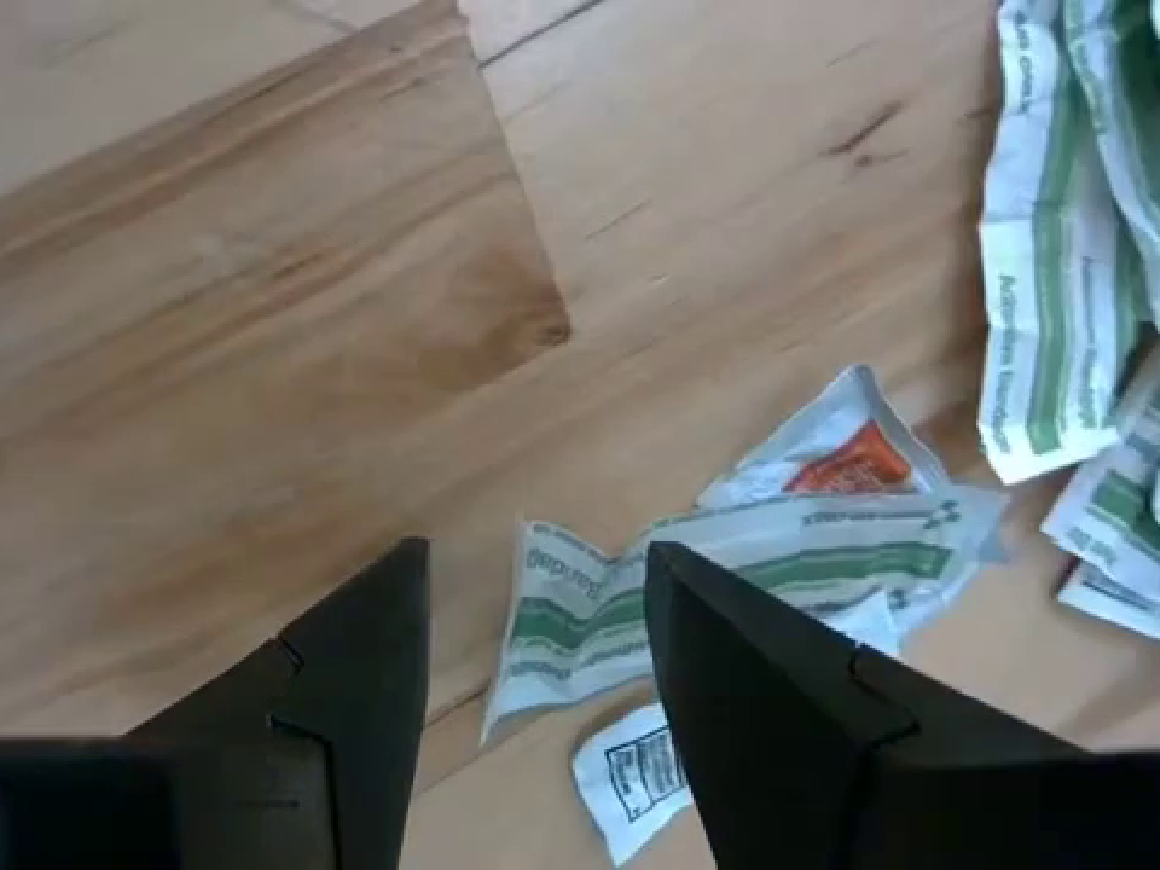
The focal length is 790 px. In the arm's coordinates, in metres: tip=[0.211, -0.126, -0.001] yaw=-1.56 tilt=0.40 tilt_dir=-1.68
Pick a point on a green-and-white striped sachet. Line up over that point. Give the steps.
Green-and-white striped sachet: at (1057, 252)
Where the gripper would land: (535, 577)
Gap right in the picture ≈ 0.079 m
Gap up in the picture ≈ 0.041 m
Picture right, in the arm's axes = (cos(yaw), sin(yaw)) = (cos(-1.56), sin(-1.56)) = (0.011, -1.000)
Picture up, in the arm's axes = (-sin(yaw), cos(yaw)) = (1.000, 0.011)
Move = gap right × picture right + gap up × picture up = 0.079 × (0.011, -1.000) + 0.041 × (1.000, 0.011) = (0.042, -0.079) m
New position = tip + move = (0.211, -0.126) + (0.042, -0.079) = (0.253, -0.205) m
Length of the move = √(0.042² + (-0.079)²) = 0.089 m
Lined up to begin with (within 0.02 m)? 0.089 ≥ 0.02, so no
